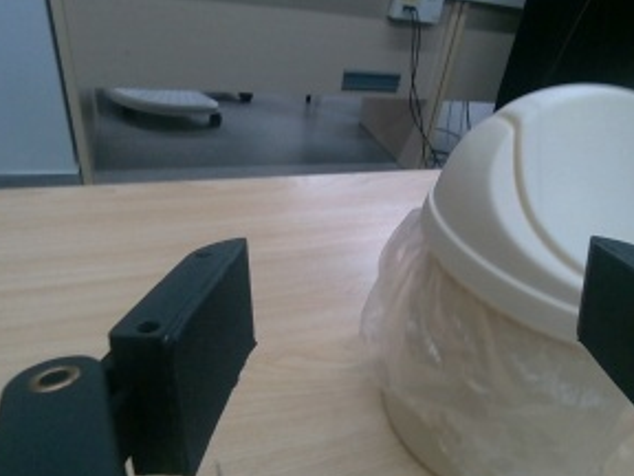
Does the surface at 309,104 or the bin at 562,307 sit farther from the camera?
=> surface at 309,104
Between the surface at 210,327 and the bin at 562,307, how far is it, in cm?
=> 13.6
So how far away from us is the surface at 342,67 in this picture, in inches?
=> 61.1
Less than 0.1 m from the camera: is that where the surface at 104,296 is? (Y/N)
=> N
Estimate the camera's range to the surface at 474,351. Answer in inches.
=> 7.6
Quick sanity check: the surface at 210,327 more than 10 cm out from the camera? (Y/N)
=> N
